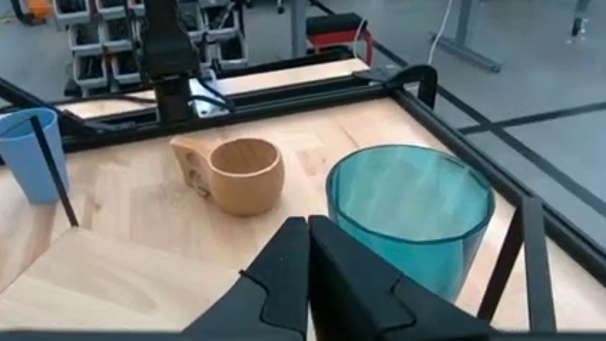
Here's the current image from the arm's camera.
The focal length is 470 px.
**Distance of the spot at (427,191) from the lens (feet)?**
approximately 0.9 feet

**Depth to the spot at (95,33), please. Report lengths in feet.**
approximately 6.7 feet

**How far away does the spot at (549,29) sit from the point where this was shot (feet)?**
approximately 11.3 feet

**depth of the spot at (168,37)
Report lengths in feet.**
approximately 2.1 feet

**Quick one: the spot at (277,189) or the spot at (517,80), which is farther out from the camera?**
the spot at (517,80)

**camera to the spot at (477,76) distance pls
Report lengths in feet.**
approximately 9.2 feet

